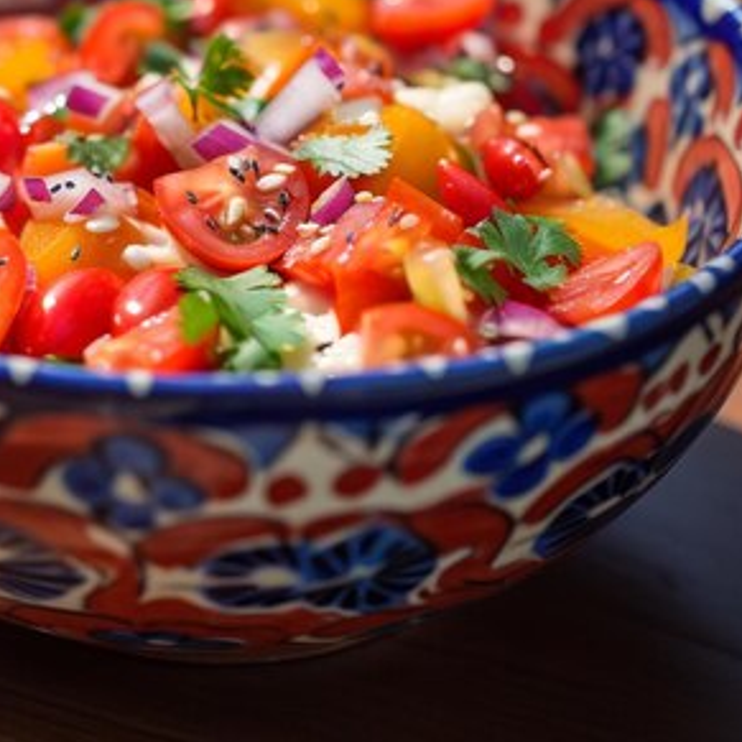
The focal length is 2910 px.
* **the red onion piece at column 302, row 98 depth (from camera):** 50.7 cm.
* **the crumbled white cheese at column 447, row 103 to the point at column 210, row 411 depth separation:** 10.8 cm.
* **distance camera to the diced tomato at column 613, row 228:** 49.8 cm.
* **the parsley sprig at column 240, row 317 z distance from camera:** 45.7 cm.
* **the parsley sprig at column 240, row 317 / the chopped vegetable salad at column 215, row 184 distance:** 3.6 cm.
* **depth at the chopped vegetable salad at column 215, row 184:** 48.5 cm.
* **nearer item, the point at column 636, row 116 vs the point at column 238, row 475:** The point at column 238, row 475.
